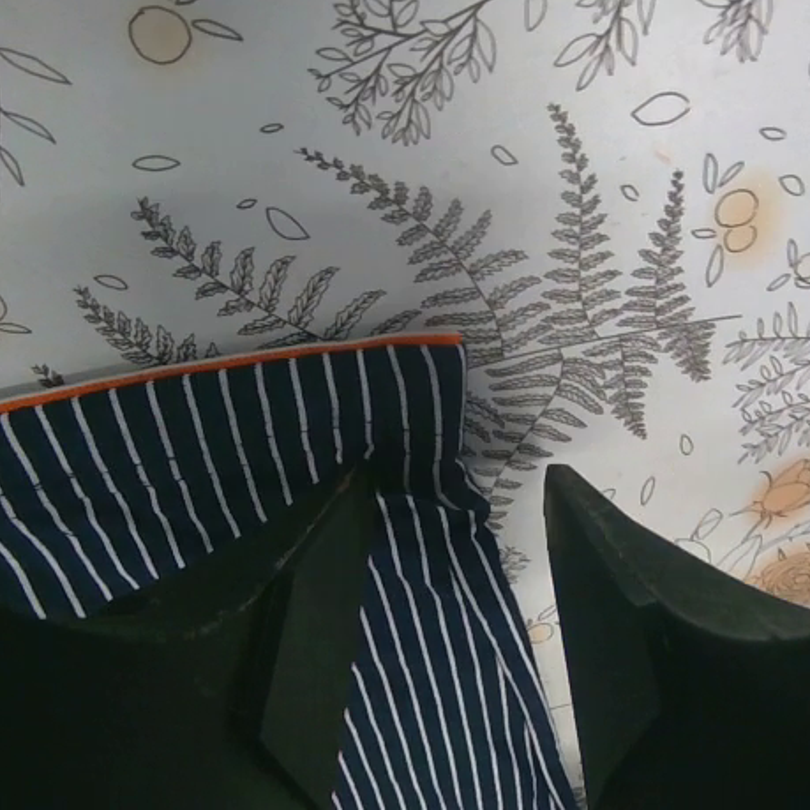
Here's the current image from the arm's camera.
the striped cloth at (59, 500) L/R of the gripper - Left
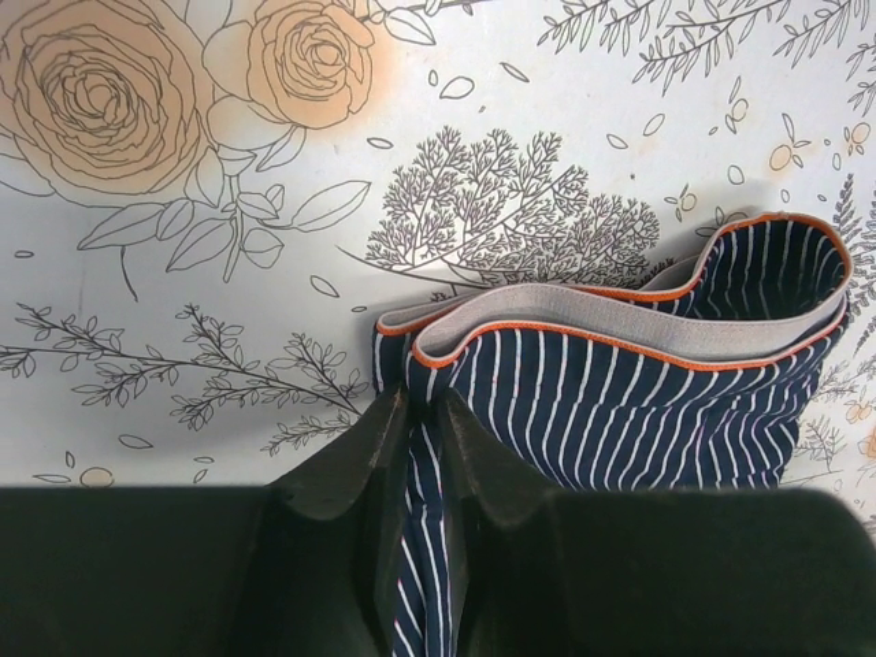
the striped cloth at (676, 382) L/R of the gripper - Right
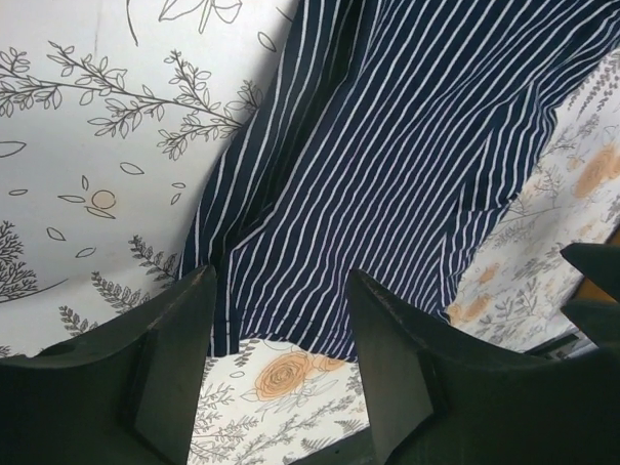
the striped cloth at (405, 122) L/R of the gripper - Right
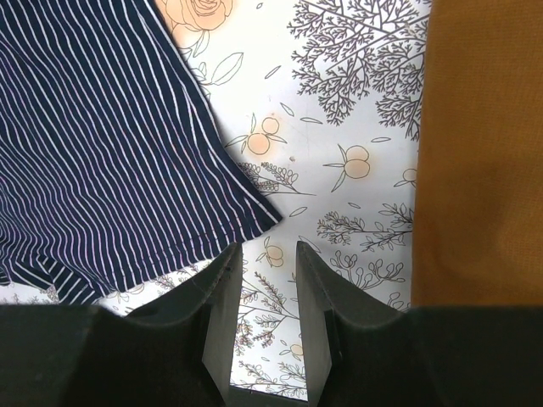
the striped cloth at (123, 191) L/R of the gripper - Left
